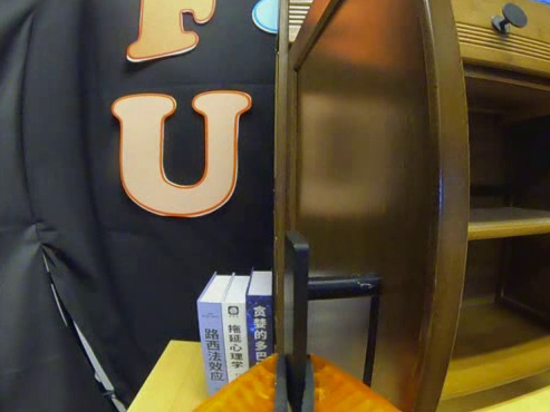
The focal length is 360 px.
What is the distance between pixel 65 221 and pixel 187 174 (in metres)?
0.341

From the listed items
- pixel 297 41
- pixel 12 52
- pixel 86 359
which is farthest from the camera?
pixel 86 359

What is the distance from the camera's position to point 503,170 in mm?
708

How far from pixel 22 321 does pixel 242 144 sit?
0.689m

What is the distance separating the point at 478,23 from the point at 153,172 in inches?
27.89

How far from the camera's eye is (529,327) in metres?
0.576

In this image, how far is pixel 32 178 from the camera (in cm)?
70.3

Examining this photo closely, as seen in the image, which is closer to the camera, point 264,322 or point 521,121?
point 264,322

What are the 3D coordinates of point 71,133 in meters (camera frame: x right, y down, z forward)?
(-0.497, -0.192, 0.751)

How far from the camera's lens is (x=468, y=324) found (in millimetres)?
659

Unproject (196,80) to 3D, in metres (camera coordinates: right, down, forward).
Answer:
(-0.177, -0.314, 0.735)

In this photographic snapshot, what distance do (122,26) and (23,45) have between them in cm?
27.0

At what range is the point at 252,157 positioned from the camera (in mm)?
767

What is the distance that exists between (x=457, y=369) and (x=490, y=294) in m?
0.375

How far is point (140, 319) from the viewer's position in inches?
34.46

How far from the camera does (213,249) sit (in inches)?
32.16

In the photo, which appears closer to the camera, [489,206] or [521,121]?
[521,121]

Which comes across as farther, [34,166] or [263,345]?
[34,166]

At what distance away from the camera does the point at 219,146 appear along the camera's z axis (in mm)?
761

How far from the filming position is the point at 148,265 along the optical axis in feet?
2.739

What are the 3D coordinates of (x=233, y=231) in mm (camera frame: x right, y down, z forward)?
(-94, 65, 804)

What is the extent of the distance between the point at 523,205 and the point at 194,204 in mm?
755

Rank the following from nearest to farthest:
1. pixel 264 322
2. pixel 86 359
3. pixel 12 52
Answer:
pixel 264 322, pixel 12 52, pixel 86 359
